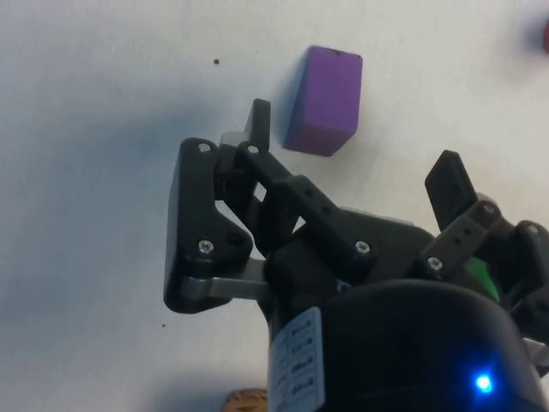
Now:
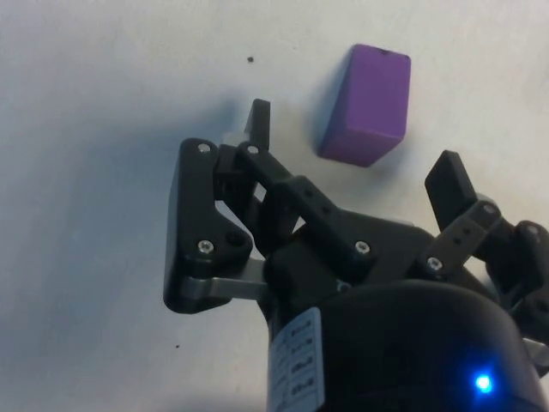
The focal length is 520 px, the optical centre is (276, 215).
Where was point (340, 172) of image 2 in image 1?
[304, 162]
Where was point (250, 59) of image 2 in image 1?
[216, 61]
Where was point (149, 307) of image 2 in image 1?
[135, 291]
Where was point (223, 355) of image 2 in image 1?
[206, 333]
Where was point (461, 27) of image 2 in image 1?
[407, 27]
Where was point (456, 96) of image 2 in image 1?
[407, 90]
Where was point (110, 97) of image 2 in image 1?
[89, 99]
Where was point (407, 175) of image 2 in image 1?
[366, 163]
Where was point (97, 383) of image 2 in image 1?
[90, 362]
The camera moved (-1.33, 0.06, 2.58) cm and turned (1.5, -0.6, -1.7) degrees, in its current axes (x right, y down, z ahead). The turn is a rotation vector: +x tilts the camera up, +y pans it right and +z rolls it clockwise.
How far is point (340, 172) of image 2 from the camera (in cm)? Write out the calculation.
Same point in image 1: (304, 162)
Lens distortion: small
Without the rotation = (304, 162) rotated by (-1.5, 0.6, 1.7) degrees = (311, 177)
Shift in x = 311 − 340 = -29 px
Pixels from centre = 311 − 276 = 35 px
Depth = (focal length × move right − pixels from centre × move ahead) / shift = (520 × (-1.33) − 35 × 2.58) / (-29) = (-691.6 − 90.3) / (-29) = -781.9 / (-29) = 27.0 cm
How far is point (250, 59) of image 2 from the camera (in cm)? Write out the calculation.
Same point in image 1: (216, 61)
Lens distortion: small
Without the rotation = (216, 61) rotated by (-1.5, 0.6, 1.7) degrees = (226, 74)
Shift in x = 226 − 250 = -24 px
Pixels from centre = 226 − 276 = -50 px
Depth = (focal length × move right − pixels from centre × move ahead) / shift = (520 × (-1.33) − (-50) × 2.58) / (-24) = (-691.6 − (-129)) / (-24) = -562.6 / (-24) = 23.4 cm
